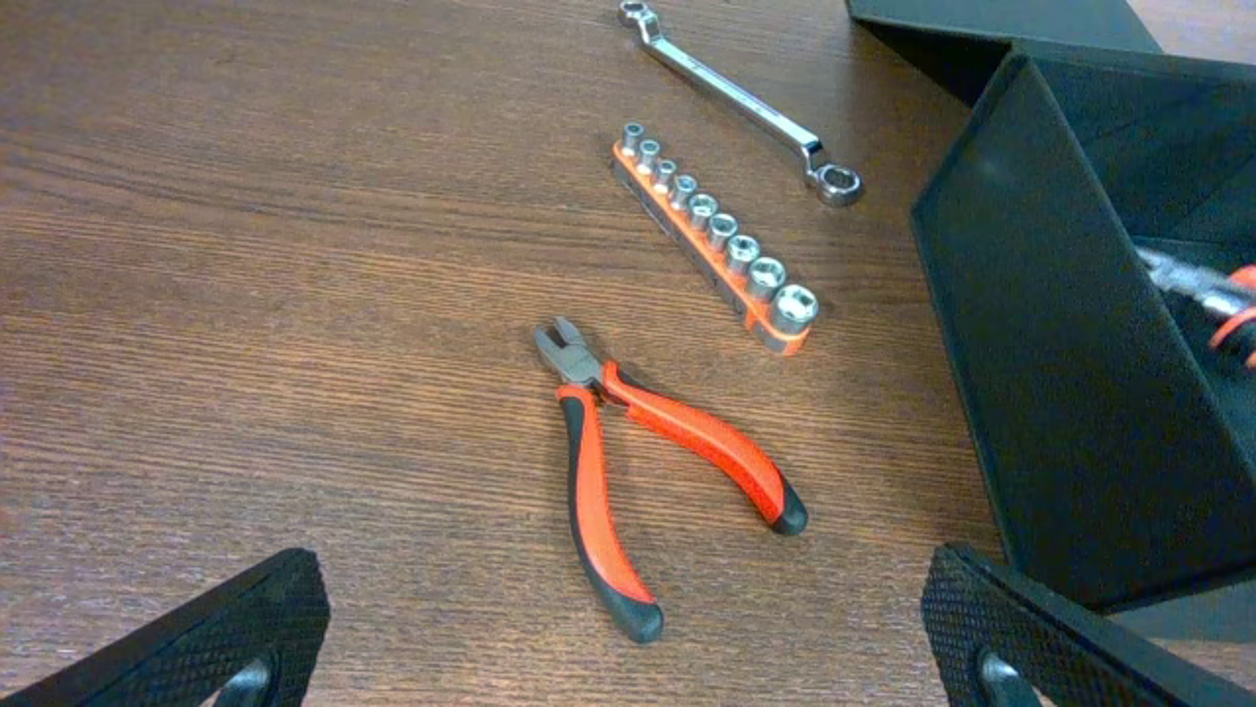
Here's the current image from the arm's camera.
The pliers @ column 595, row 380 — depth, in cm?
21.5 centimeters
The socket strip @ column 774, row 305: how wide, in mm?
22 millimeters
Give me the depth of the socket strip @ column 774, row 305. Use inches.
9.1 inches
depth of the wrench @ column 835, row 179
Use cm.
29.0 centimeters
